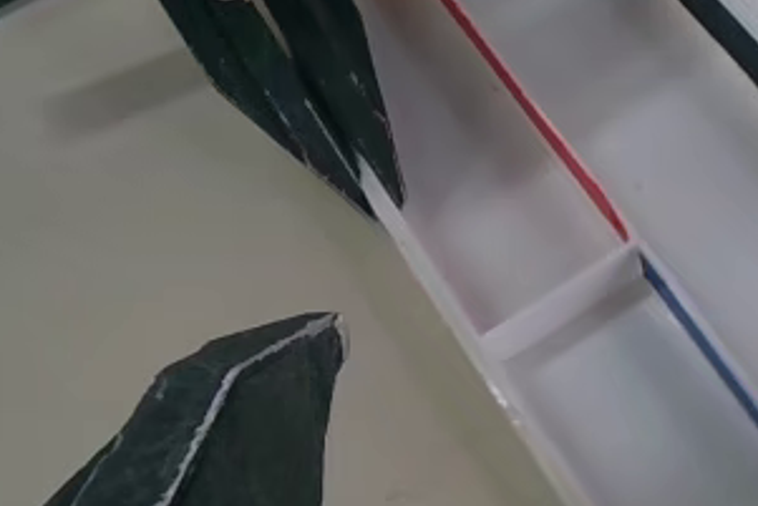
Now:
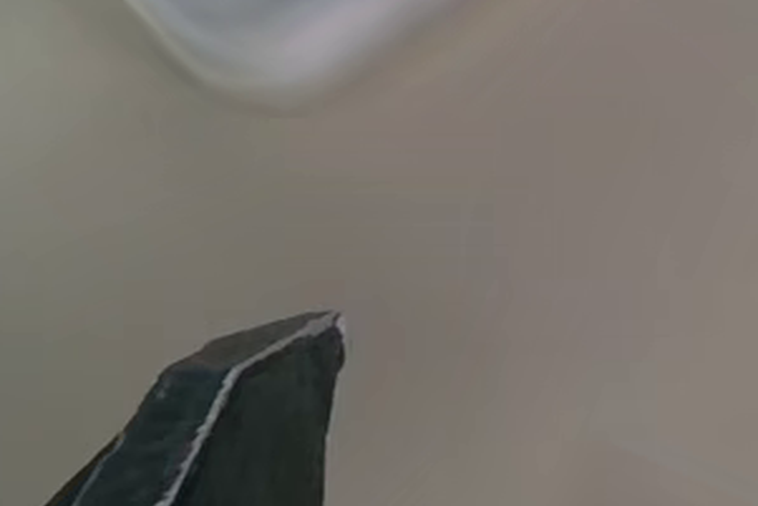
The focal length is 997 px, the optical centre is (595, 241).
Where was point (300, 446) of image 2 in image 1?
on the gripper
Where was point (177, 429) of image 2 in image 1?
on the gripper
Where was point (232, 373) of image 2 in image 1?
on the gripper
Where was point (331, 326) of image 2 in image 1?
on the gripper
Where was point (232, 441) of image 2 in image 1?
on the gripper
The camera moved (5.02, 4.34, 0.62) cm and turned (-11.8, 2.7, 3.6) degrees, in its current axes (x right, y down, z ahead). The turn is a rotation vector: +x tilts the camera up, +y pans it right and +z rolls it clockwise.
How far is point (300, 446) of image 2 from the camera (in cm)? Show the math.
Match in image 1: it moves with the camera, so can't triangulate
Depth by eye ≈ 8.9 cm
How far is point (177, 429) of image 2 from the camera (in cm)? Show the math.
Match in image 1: it moves with the camera, so can't triangulate
Depth by eye ≈ 7.0 cm
